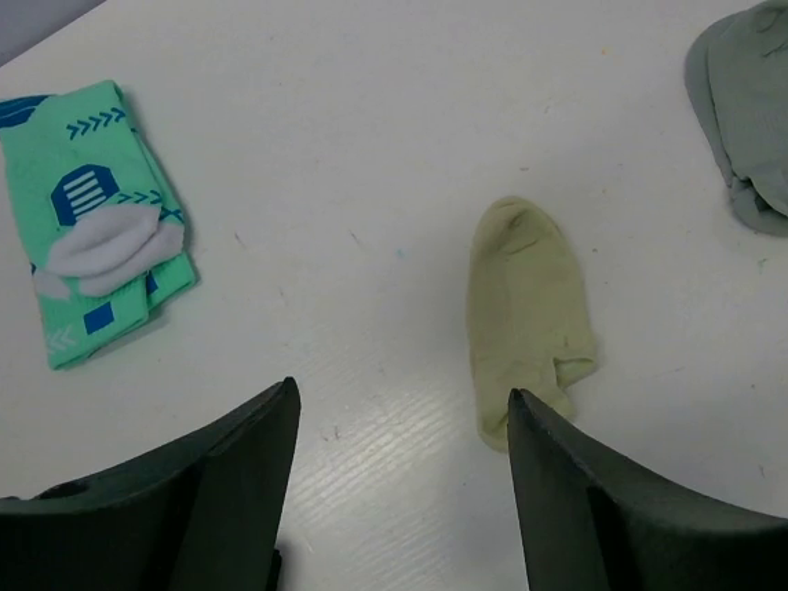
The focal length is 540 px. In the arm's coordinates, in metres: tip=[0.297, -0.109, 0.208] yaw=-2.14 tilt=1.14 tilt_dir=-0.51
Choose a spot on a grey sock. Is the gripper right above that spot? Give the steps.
Grey sock: pixel (761, 68)
Spot straight below the gripper: (455, 443)
Gap right in the picture ≈ 0.206 m
Gap up in the picture ≈ 0.242 m
Picture right, in the arm's axes = (cos(yaw), sin(yaw)) = (cos(-2.14), sin(-2.14)) = (-0.539, -0.842)
Picture up, in the arm's axes = (-sin(yaw), cos(yaw)) = (0.842, -0.539)
Move = gap right * picture right + gap up * picture up = 0.206 * (-0.539, -0.842) + 0.242 * (0.842, -0.539) = (0.093, -0.304) m
Goal = tip + move = (0.297, -0.109) + (0.093, -0.304) = (0.390, -0.413) m
Length of the move = sqrt(0.093^2 + (-0.304)^2) = 0.318 m
Lined up (within 0.02 m)? 0.318 >= 0.02, so no
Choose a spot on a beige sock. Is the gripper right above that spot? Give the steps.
Beige sock: pixel (531, 338)
Spot straight below the gripper: (455, 443)
Gap right in the picture ≈ 0.048 m
Gap up in the picture ≈ 0.064 m
Picture right, in the arm's axes = (cos(yaw), sin(yaw)) = (cos(-2.14), sin(-2.14)) = (-0.539, -0.842)
Picture up, in the arm's axes = (-sin(yaw), cos(yaw)) = (0.842, -0.539)
Move = gap right * picture right + gap up * picture up = 0.048 * (-0.539, -0.842) + 0.064 * (0.842, -0.539) = (0.028, -0.075) m
Goal = tip + move = (0.297, -0.109) + (0.028, -0.075) = (0.325, -0.184) m
Length of the move = sqrt(0.028^2 + (-0.075)^2) = 0.080 m
Lined up (within 0.02 m)? 0.080 >= 0.02, so no
